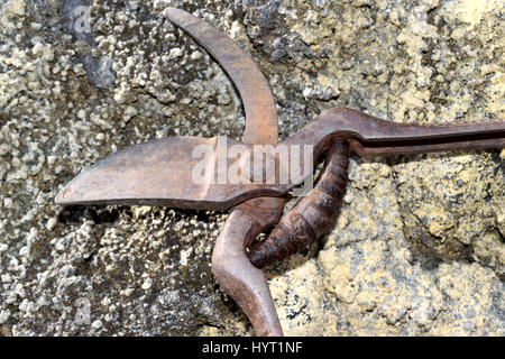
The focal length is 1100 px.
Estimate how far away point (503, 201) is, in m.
0.384
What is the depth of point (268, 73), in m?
0.390
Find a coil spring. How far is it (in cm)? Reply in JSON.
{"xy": [308, 211], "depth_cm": 36.4}
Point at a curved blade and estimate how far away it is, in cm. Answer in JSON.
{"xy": [165, 176], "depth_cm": 35.8}
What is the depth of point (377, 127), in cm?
36.9
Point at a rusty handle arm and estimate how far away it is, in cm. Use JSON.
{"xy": [242, 268], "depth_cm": 35.1}
